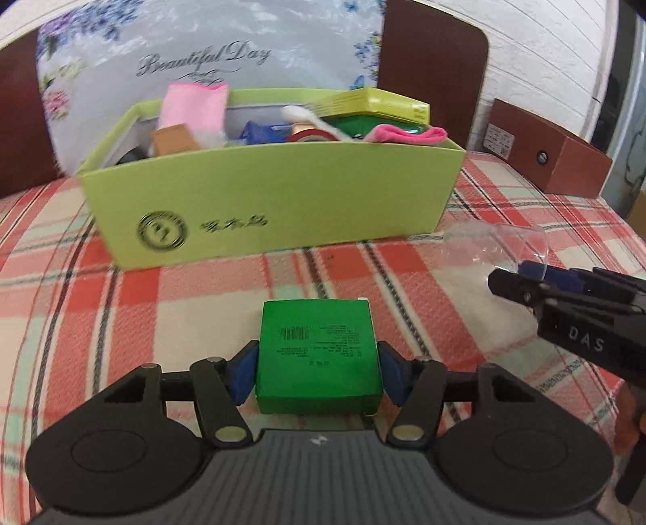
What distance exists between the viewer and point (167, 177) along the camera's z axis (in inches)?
6.26

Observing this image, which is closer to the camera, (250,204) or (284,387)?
(284,387)

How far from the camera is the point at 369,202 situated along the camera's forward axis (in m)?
0.22

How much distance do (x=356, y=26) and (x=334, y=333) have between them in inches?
15.98

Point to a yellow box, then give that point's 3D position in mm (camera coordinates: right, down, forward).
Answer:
(372,105), at (40, -124, 195)

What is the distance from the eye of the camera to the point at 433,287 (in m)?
0.22

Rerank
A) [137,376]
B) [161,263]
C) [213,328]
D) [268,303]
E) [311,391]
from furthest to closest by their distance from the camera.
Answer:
[161,263]
[213,328]
[268,303]
[311,391]
[137,376]

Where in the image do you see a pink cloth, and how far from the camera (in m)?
(194,108), 0.240 m

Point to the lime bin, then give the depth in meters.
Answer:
[282,210], 0.205 meters

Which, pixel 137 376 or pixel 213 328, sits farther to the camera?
pixel 213 328

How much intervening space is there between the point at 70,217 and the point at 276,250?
246 millimetres

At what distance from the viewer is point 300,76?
13.58 inches

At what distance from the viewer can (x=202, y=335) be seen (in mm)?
174

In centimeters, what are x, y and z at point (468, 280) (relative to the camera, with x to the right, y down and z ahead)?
(12.7, 0.7, 23.2)

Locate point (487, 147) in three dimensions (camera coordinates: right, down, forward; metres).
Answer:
(0.337, -0.249, 0.491)

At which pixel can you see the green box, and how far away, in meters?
[317, 355], 0.134 meters

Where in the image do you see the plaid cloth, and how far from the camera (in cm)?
[201, 306], 18.9 cm

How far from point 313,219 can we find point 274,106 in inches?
6.40

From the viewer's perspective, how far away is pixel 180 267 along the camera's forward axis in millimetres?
210

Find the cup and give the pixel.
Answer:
[498, 248]

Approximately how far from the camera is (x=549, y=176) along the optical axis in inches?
14.53

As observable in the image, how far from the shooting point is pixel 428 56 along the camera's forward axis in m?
0.35

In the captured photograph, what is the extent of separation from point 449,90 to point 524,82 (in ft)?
0.78
